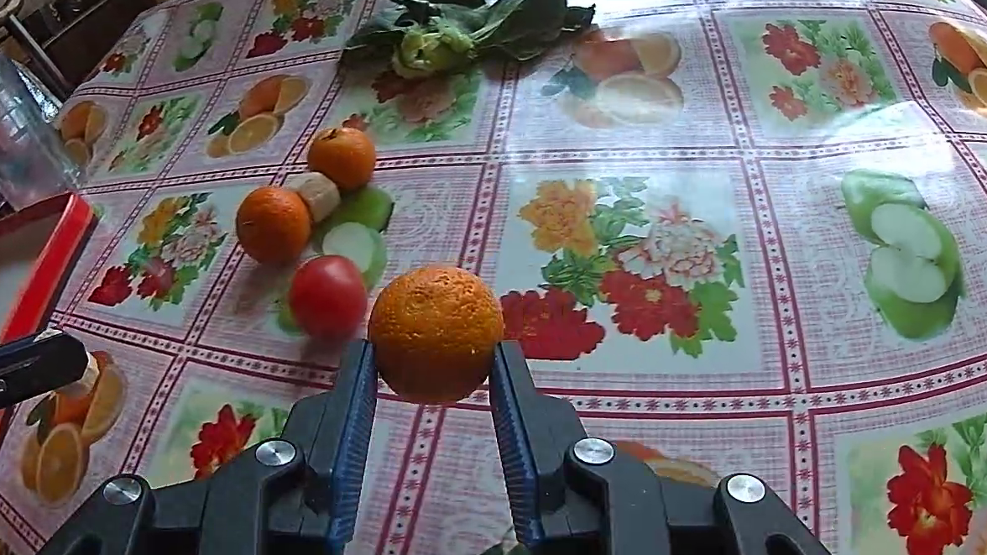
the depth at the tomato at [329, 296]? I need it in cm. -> 18.6 cm from the camera.
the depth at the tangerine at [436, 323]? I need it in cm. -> 11.9 cm from the camera.
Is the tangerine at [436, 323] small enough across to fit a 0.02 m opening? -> No
